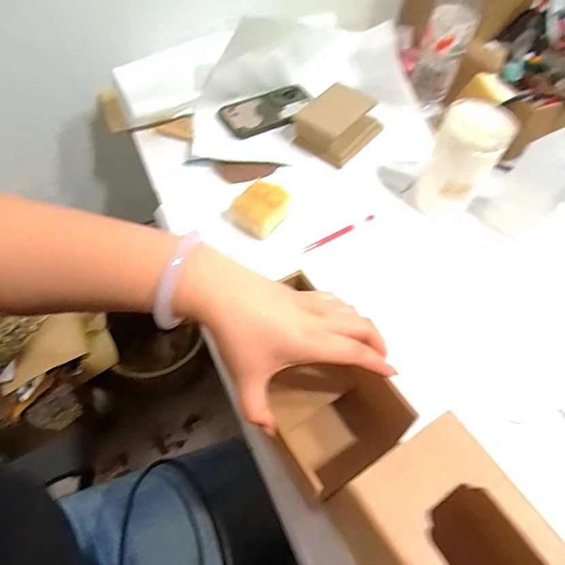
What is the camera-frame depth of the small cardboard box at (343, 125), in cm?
69.4
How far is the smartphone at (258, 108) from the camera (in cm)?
72.9
